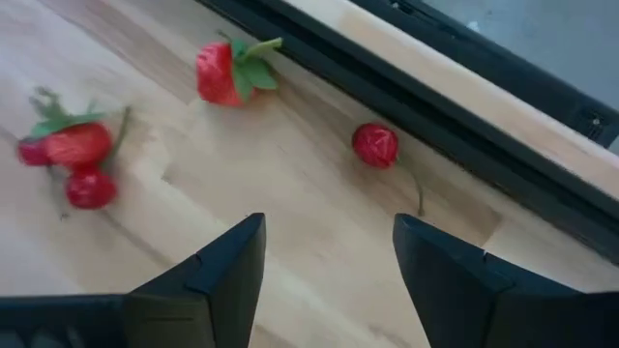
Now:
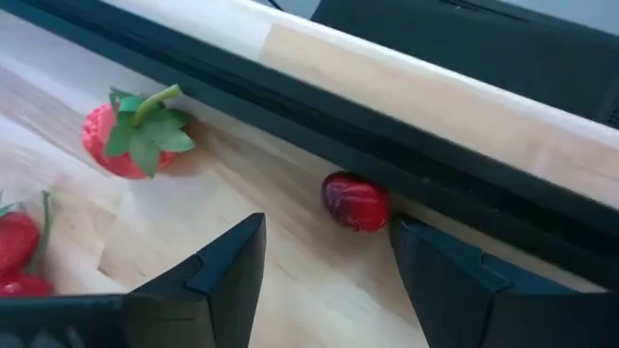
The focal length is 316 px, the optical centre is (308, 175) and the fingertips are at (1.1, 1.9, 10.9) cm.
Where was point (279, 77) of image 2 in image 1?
[353, 45]
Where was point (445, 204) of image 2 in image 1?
[453, 151]
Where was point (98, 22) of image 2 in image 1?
out of view
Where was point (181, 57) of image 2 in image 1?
[281, 20]
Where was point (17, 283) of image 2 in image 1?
[96, 177]
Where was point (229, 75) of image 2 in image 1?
[318, 39]
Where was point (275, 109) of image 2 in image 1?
[347, 69]
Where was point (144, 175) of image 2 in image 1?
[238, 102]
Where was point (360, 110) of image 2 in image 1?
[408, 79]
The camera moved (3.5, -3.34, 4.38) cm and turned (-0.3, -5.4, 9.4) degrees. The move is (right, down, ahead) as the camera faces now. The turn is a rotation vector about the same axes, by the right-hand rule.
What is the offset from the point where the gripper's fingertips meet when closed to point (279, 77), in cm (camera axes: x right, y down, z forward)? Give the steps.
Match in image 1: (353, 45)
Lens distortion: small
Without the rotation = (353, 45) rotated by (0.3, 5.4, -9.4) degrees = (361, 33)
Shift in x = 361 − 279 = 82 px
Pixels from centre = 361 − 308 = 53 px
Depth = (focal length × move right − pixels from centre × move ahead) / shift = (316 × 3.5 − 53 × 4.38) / 82 = (1106 − 232.14) / 82 = 873.86 / 82 = 10.7 cm
Right of the camera = (x − centre x) × depth / focal length = (279 − 308) × 10.7 / 316 = -1.0 cm
Down from the camera = (y − centre y) × depth / focal length = (77 − 175) × 10.7 / 316 = -3.3 cm
From the fingertips = (right, down, depth) − fingertips = (-1.0, -3.3, 10.7) − (1.1, 1.9, 10.9) = (-2.1, -5.2, -0.2) cm
Would closing now pinch that exact spot? no
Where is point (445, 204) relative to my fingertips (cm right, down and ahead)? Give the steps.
Match in image 1: (453, 151)
Lens distortion: small
Without the rotation = (453, 151) rotated by (0.3, 5.4, -9.4) degrees = (484, 121)
Shift in y = 121 − 204 = -83 px
Pixels from centre = 121 − 175 = -54 px
Depth = (focal length × move down − pixels from centre × move ahead) / shift = (316 × (-3.34) − (-54) × 4.38) / (-83) = (-1055.44 − (-236.52)) / (-83) = -818.92 / (-83) = 9.9 cm
Right of the camera = (x − centre x) × depth / focal length = (445 − 308) × 9.9 / 316 = 4.3 cm
Down from the camera = (y − centre y) × depth / focal length = (204 − 175) × 9.9 / 316 = 0.9 cm
From the fingertips = (right, down, depth) − fingertips = (4.3, 0.9, 9.9) − (1.1, 1.9, 10.9) = (3.2, -1.0, -1.0) cm
Would closing now pinch that exact spot? maybe
